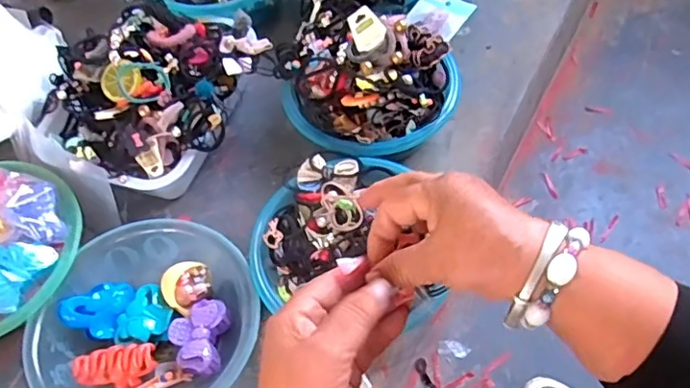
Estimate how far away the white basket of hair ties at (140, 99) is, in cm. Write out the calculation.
Opposite edges: (241, 12), (146, 194)
Real size: about 26.6 cm
Apparent size = sqrt((241 - 146)^2 + (194 - 12)^2) = 205 px
Focal length: about 580 px
Depth = focal length * real size / apparent size = 580 * 26.6 / 205 = 75.3 cm
